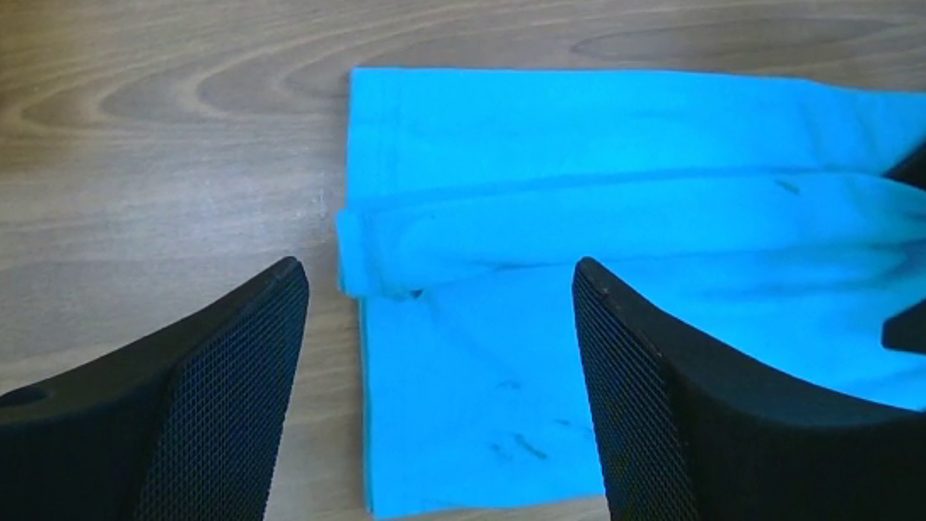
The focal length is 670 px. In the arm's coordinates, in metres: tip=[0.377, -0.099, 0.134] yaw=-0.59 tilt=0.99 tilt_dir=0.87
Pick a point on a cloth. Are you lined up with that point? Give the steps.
Cloth: pixel (736, 197)
Spot straight below the gripper: (401, 269)
Gap right in the picture ≈ 0.136 m
Gap up in the picture ≈ 0.029 m
Picture right, in the arm's axes = (cos(yaw), sin(yaw)) = (cos(-0.59), sin(-0.59)) = (0.831, -0.556)
Picture up, in the arm's axes = (-sin(yaw), cos(yaw)) = (0.556, 0.831)
Move = gap right * picture right + gap up * picture up = 0.136 * (0.831, -0.556) + 0.029 * (0.556, 0.831) = (0.129, -0.052) m
Target = tip + move = (0.377, -0.099) + (0.129, -0.052) = (0.506, -0.151) m
Length of the move = sqrt(0.129^2 + (-0.052)^2) = 0.139 m
Lined up (within 0.02 m)? 0.139 >= 0.02, so no
